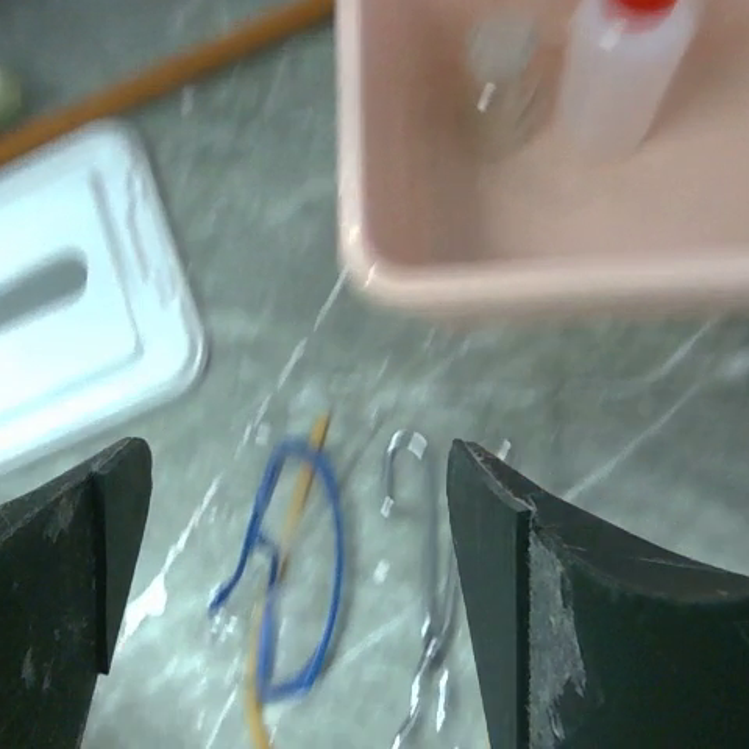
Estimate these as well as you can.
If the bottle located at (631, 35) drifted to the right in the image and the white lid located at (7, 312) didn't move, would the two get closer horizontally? No
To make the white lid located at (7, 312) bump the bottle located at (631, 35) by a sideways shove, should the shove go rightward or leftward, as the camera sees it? Rightward
